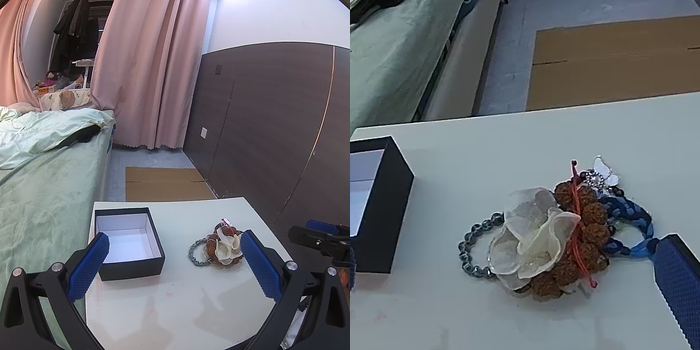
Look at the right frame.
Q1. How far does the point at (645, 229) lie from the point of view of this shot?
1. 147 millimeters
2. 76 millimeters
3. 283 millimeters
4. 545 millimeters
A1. 3

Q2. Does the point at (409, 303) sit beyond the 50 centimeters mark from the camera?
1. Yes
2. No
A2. 2

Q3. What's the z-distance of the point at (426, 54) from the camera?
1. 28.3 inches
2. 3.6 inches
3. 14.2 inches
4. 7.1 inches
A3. 1

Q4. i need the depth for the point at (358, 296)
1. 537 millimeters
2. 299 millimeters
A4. 2

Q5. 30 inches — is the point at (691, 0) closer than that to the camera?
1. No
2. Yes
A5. 1

